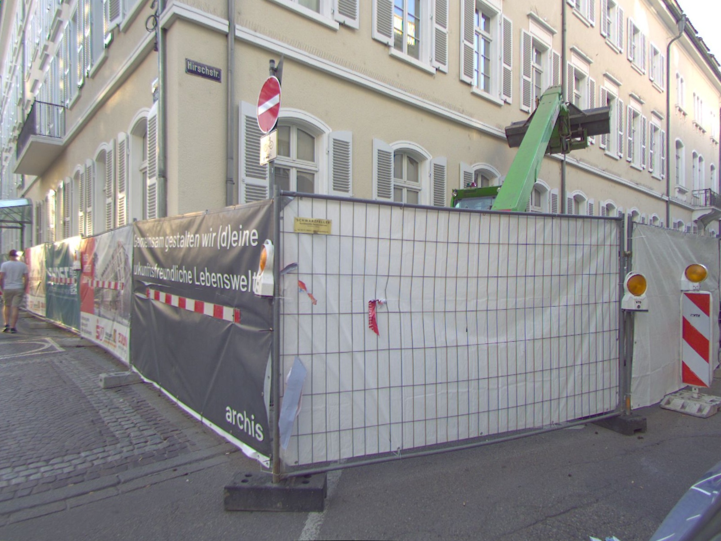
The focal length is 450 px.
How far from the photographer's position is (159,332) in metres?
4.77

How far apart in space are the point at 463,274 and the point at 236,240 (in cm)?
179

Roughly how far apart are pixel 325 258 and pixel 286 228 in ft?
1.09

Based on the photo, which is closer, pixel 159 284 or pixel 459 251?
pixel 459 251

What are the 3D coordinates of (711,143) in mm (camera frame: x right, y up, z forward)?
(21367, 7472, 27854)

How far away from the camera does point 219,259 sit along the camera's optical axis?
3.56 meters

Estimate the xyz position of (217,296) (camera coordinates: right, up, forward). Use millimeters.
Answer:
(-1193, -207, 3701)

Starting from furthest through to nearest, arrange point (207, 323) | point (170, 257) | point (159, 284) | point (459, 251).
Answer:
point (159, 284)
point (170, 257)
point (207, 323)
point (459, 251)

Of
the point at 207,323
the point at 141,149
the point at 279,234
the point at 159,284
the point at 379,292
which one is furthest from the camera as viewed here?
the point at 141,149

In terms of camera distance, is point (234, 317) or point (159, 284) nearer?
point (234, 317)

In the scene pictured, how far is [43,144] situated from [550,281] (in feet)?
45.3

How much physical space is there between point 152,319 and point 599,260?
15.2ft

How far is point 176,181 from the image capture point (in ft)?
20.3

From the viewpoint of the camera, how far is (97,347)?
7.63 metres

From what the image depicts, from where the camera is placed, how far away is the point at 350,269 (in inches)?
125

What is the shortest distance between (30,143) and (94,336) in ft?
26.5

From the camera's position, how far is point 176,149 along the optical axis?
244 inches

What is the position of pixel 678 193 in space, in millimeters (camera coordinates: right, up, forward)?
(15917, 3727, 22869)

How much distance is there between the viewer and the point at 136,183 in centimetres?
796

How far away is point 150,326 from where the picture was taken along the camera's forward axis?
16.6 feet

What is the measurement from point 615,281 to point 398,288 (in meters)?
2.37

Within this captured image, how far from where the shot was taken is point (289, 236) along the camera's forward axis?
2.96m

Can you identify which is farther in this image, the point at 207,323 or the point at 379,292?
the point at 207,323
